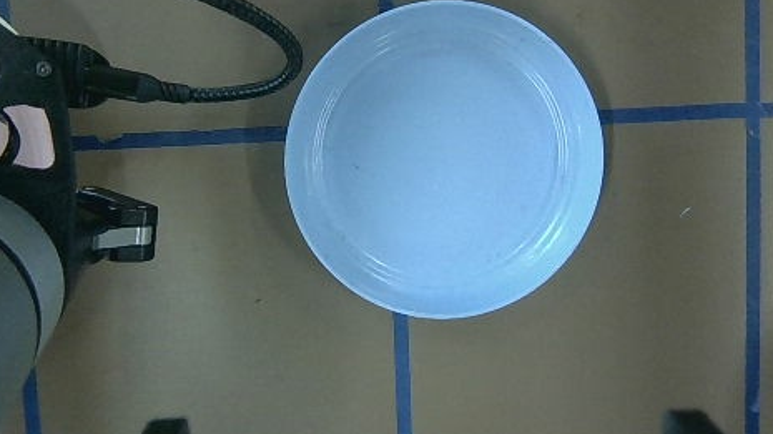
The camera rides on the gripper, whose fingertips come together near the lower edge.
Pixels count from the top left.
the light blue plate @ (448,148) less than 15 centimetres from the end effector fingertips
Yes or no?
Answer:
No.
